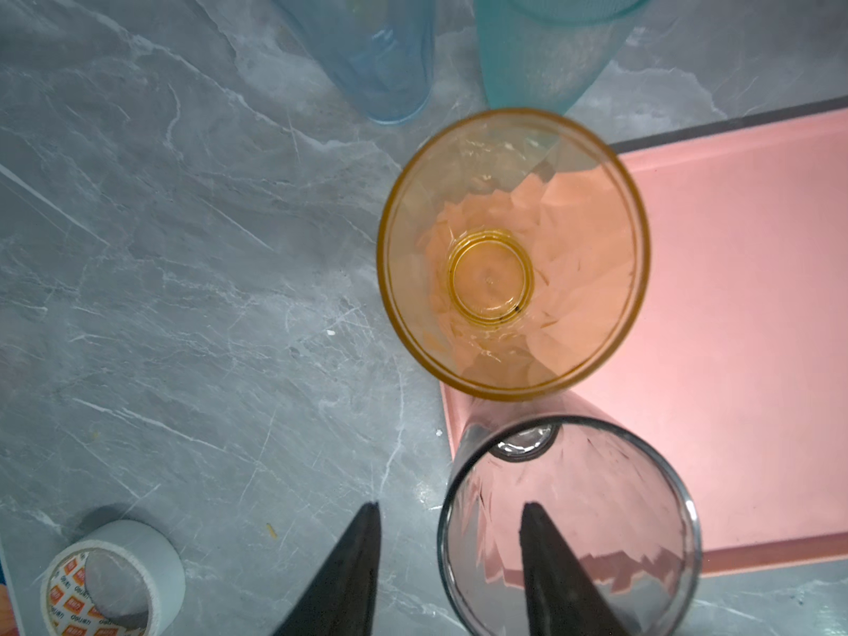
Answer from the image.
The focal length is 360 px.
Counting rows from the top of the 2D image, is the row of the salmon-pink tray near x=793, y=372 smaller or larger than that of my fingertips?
Smaller
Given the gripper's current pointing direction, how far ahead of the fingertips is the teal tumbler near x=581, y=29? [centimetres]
9.9 cm
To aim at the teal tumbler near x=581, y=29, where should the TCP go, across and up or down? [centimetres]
Right: 4.9 cm, then up: 11.8 cm
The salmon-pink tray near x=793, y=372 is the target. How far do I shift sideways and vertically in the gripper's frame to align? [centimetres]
Right: 23.3 cm, then down: 4.9 cm
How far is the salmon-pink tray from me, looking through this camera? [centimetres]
24.0 cm
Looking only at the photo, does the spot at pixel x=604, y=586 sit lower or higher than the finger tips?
Lower
